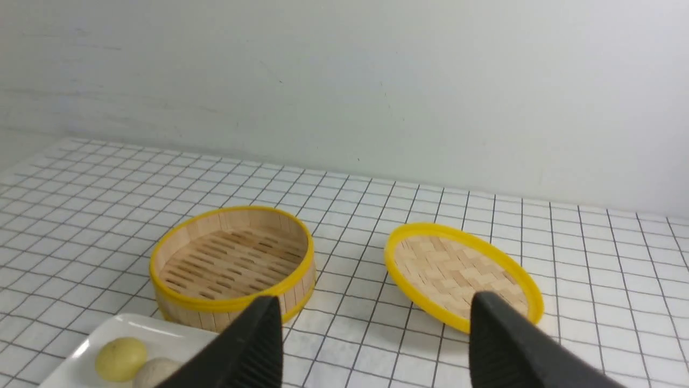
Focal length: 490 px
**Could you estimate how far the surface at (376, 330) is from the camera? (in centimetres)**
64.0 centimetres

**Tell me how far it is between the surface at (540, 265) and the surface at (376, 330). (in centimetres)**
28.3 centimetres

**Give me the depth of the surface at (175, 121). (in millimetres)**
1065 millimetres

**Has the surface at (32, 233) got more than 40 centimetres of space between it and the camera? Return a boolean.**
true

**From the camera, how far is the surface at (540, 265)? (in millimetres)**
745 millimetres

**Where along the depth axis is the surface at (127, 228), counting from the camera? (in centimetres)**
85.1 centimetres

